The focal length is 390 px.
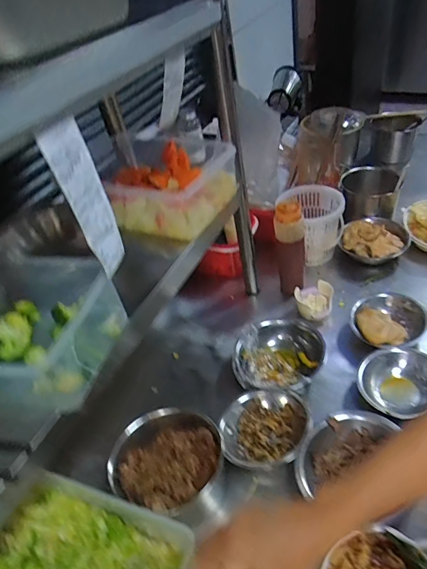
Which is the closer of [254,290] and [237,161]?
[237,161]

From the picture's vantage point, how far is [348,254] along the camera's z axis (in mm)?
1030

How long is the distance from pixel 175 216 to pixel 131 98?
310 mm

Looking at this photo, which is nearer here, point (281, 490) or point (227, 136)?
point (281, 490)

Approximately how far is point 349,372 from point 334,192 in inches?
20.14

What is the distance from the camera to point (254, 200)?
1079 mm

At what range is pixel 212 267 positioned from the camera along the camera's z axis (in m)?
1.075

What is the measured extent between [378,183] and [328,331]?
1.781ft

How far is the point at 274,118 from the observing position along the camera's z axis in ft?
3.280

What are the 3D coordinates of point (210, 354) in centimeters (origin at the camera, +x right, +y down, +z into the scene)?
(-0.2, 16.6, 90.2)

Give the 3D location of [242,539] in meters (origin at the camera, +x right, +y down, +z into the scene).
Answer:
(0.024, 0.221, 0.307)

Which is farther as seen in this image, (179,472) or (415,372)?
(415,372)

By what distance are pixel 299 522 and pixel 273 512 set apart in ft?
0.083

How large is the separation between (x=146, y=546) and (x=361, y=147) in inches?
56.36

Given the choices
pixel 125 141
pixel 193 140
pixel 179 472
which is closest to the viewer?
pixel 179 472

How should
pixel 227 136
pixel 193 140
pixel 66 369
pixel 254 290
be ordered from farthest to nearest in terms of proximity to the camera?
pixel 193 140
pixel 254 290
pixel 227 136
pixel 66 369

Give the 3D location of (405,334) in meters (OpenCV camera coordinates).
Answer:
(0.418, 0.107, 0.792)

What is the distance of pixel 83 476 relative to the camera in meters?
0.756

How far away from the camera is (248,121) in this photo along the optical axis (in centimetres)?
97.9

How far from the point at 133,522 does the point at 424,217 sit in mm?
1027

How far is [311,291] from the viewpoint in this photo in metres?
0.954

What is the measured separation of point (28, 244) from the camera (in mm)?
696

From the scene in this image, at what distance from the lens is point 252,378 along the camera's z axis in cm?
75.3
